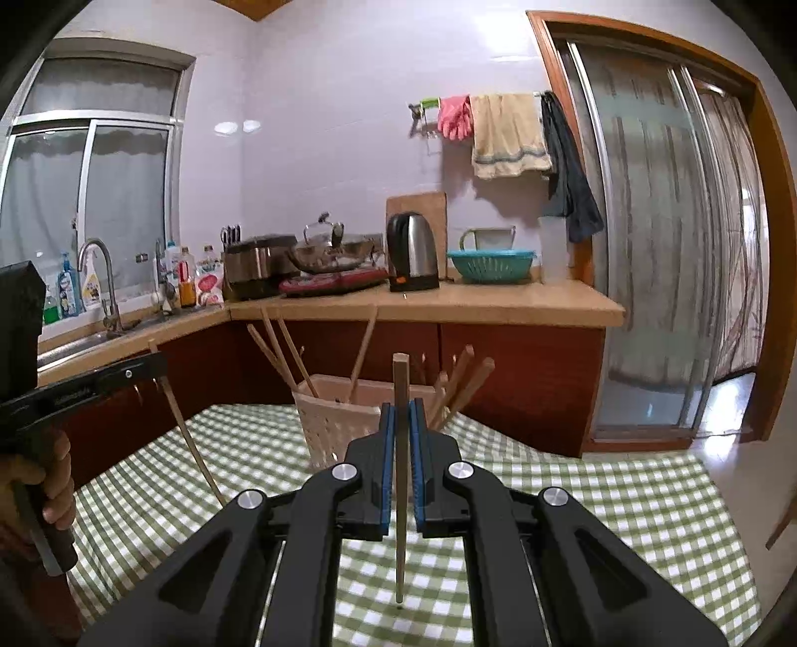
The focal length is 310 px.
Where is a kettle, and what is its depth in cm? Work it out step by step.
Position in the image: (414, 259)
Edge pixels: (388, 253), (435, 250)
Size in pixels = sqrt((435 - 388)^2 + (253 - 250)^2) = 47 px
Actual size ≈ 13.7 cm
Distance = focal length * actual size / size in pixels = 310 * 13.7 / 47 = 90.4 cm
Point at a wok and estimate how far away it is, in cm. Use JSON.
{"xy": [334, 254], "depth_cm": 94.3}
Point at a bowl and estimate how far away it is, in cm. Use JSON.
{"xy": [491, 267], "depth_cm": 86.8}
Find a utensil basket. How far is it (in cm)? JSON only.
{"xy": [344, 423], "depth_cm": 33.5}
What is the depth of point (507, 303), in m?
0.615
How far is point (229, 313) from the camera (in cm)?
92.5
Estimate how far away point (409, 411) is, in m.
0.113
